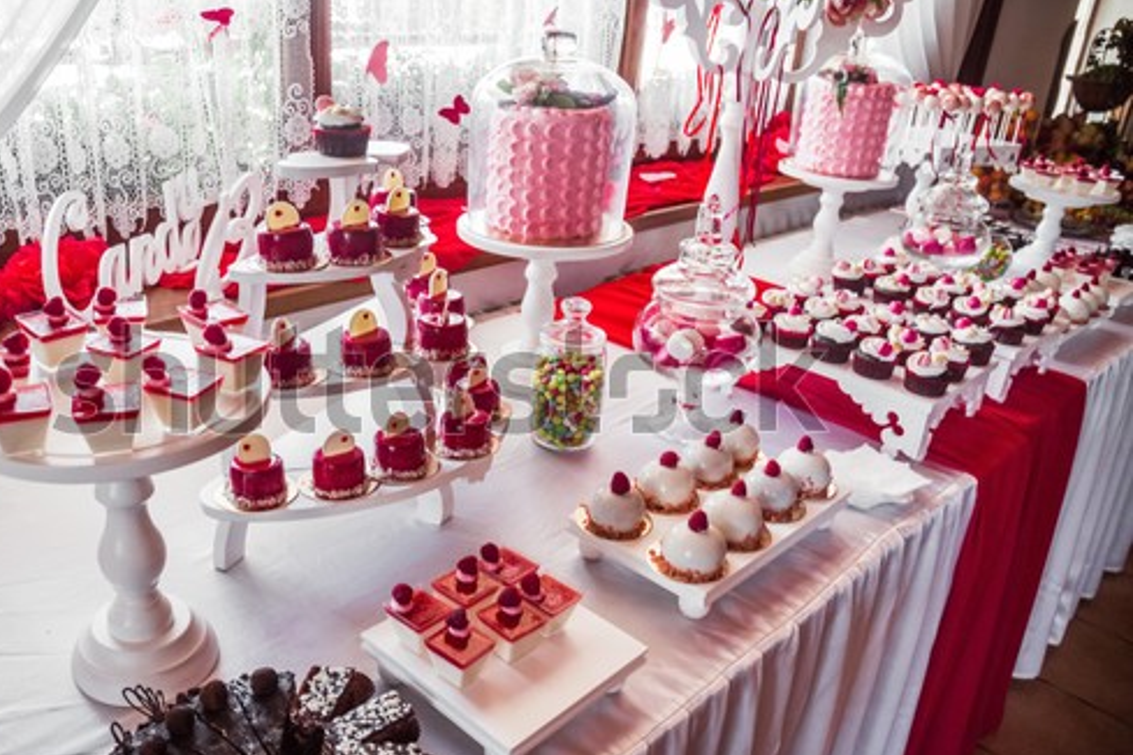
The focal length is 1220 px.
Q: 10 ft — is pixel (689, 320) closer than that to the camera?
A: Yes
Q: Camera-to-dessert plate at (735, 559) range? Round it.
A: Approx. 5 ft
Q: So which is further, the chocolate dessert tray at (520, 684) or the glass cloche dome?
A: The glass cloche dome
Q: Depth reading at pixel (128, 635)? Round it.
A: Approx. 4 ft
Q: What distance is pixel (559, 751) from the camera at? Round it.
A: Approx. 4 ft
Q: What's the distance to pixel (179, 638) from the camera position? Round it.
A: Approx. 4 ft
